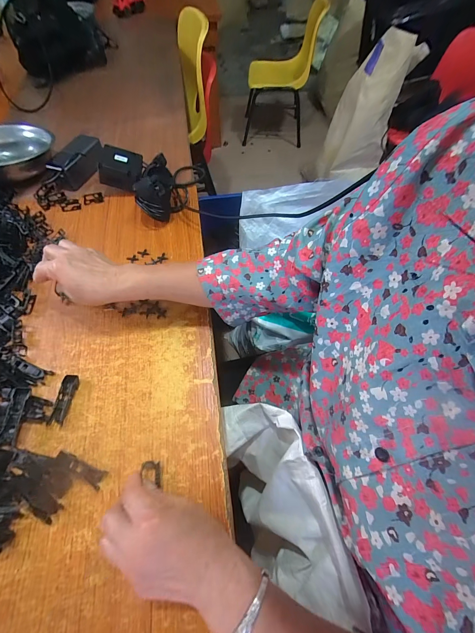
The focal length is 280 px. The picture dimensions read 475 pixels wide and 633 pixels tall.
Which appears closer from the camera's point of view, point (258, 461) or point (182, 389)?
point (182, 389)

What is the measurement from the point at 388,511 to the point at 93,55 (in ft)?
5.018

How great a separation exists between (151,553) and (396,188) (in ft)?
1.201

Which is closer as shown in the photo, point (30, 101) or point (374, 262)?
point (374, 262)

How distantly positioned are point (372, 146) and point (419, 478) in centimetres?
153.5

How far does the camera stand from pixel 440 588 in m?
0.208

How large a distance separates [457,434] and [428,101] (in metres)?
1.819

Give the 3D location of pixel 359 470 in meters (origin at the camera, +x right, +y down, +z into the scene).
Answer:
(0.117, 0.147, 0.268)

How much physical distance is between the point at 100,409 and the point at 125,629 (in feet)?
0.727

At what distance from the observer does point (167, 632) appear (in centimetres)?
27.3

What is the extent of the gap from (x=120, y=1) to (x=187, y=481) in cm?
204.8

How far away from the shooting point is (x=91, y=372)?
0.407 metres

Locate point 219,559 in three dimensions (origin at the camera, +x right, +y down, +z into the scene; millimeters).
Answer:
(-16, 217, 250)

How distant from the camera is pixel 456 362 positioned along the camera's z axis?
0.655ft

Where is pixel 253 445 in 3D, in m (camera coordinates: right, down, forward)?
(0.027, 0.212, 0.461)

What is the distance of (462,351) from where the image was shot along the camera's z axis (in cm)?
19.4

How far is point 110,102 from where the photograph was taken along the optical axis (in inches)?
32.86

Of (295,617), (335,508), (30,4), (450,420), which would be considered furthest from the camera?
(30,4)

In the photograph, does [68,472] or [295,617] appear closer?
[295,617]

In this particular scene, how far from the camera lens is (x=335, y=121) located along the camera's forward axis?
1.375m

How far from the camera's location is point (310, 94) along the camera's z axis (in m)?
2.215

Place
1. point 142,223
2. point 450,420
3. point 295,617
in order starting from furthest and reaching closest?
point 142,223
point 295,617
point 450,420

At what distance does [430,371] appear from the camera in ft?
0.719
